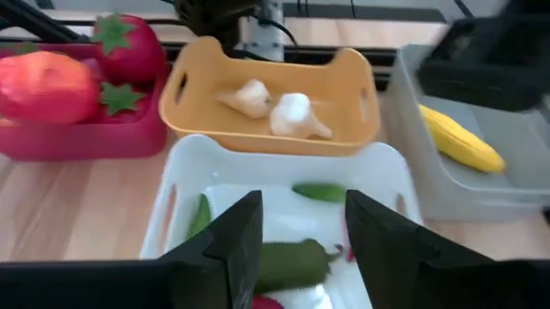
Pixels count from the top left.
What distance separates the green pepper at pixel (292,263) from the camera? A rough figure will do. Spell it out.
Two hundred twenty-eight millimetres.
How far off is the surface at (520,126) from whoever took this picture? A rough figure will do. Spell it out.
Three hundred ten millimetres.
How far is the surface at (320,133) from where the picture was taken? A rough figure will do. Spell it out.
Three hundred forty-one millimetres.
